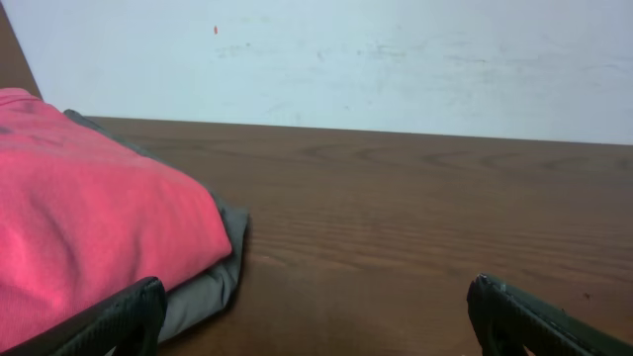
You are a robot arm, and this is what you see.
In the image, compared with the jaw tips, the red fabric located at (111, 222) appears higher.
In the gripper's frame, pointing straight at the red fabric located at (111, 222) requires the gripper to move down.
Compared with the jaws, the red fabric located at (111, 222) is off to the left.
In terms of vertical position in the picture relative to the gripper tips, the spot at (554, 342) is further down.
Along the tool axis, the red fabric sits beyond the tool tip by 0.09 m.
